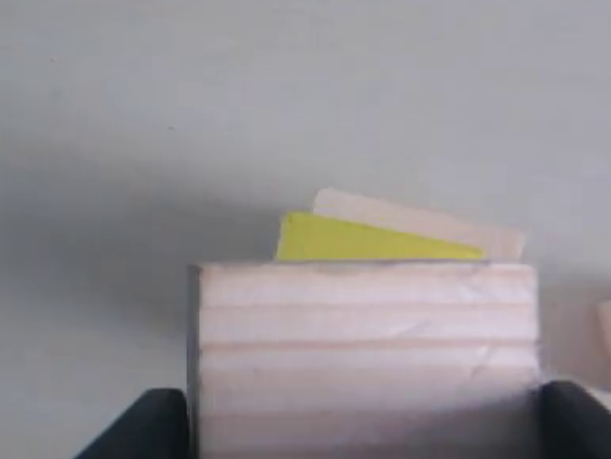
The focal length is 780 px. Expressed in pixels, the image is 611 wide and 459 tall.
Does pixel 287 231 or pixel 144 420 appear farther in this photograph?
pixel 287 231

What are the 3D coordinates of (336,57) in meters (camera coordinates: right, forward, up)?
(0.015, 0.383, 0.084)

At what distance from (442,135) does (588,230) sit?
80 millimetres

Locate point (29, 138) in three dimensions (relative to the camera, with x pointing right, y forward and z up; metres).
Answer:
(-0.142, 0.414, 0.047)

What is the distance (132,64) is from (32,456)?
20.1 centimetres

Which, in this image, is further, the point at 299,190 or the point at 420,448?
the point at 299,190

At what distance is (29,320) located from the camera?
402 mm

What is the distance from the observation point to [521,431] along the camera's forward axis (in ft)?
0.36

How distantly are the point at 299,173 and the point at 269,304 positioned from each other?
0.899 ft

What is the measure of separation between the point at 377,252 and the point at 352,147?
15.8 cm

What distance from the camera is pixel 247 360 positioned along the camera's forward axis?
10.7cm

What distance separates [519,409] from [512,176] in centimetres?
25.9

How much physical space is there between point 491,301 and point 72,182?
32.9 cm

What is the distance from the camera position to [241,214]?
1.259 ft

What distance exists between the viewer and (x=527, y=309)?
113mm

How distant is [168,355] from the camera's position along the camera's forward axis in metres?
0.38

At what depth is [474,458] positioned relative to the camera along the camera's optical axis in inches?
4.32

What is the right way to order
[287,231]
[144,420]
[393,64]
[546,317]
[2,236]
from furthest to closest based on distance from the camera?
1. [2,236]
2. [393,64]
3. [546,317]
4. [287,231]
5. [144,420]

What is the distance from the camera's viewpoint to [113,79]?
40.8 cm

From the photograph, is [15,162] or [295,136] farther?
[15,162]

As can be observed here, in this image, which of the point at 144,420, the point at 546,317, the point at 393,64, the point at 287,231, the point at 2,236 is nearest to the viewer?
the point at 144,420

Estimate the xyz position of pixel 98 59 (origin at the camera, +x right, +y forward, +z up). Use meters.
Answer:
(-0.106, 0.411, 0.088)

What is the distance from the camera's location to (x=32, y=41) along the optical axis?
42.0cm
